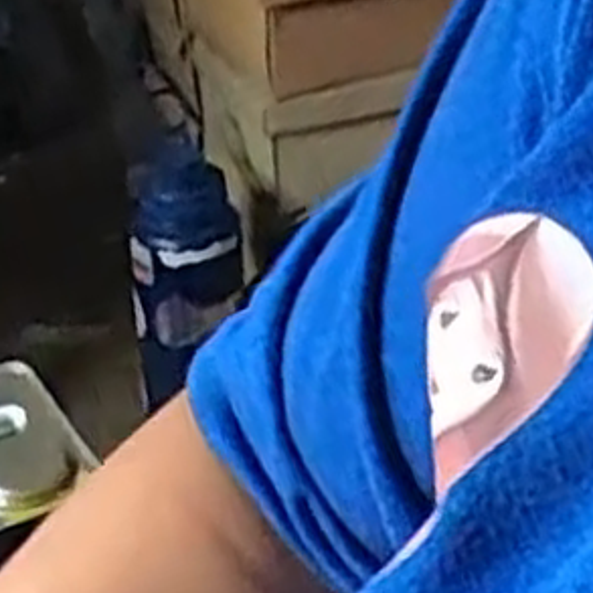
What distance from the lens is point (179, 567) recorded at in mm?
330

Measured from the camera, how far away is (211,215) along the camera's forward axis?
1094 millimetres

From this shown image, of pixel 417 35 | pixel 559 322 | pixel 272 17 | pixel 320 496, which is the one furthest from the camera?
pixel 417 35

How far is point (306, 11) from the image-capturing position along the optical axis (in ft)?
3.649

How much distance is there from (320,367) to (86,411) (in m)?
0.978

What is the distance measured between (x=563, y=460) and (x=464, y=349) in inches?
1.03

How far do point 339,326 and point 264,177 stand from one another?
87.5cm

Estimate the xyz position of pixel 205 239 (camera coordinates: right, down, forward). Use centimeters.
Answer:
(-7.0, -4.4, 110.0)

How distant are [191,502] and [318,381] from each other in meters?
0.050

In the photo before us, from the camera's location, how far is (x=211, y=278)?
3.630ft

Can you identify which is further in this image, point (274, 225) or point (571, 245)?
point (274, 225)

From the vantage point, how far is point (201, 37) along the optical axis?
120.6cm

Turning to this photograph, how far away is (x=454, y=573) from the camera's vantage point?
20.1 centimetres

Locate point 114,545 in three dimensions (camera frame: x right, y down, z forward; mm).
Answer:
(-42, 57, 333)

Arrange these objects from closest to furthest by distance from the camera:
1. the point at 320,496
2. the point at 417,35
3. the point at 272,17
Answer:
the point at 320,496, the point at 272,17, the point at 417,35

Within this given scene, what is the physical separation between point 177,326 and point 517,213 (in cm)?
91.6

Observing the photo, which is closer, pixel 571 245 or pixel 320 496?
pixel 571 245

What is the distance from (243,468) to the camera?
1.092 feet

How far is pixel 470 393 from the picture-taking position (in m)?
0.210

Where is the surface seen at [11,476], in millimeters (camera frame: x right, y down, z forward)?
(-177, 111, 896)

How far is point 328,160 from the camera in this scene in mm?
1194

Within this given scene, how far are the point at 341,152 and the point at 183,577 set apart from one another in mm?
895

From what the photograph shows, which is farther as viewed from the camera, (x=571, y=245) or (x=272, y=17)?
(x=272, y=17)
